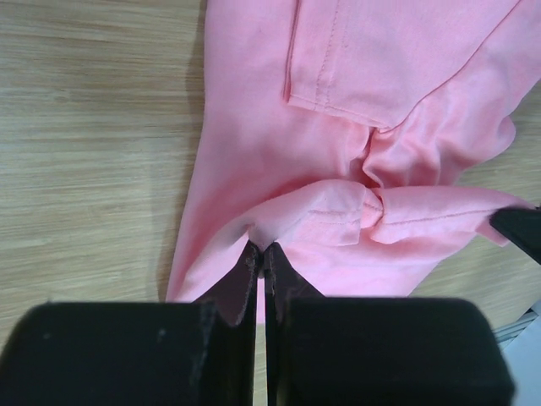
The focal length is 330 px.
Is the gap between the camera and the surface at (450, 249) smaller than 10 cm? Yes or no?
no
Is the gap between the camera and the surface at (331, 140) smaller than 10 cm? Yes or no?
no
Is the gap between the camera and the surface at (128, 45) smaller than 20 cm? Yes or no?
yes
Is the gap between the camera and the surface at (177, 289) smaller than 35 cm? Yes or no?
yes
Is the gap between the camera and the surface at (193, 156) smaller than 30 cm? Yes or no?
yes
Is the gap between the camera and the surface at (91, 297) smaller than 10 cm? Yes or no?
no
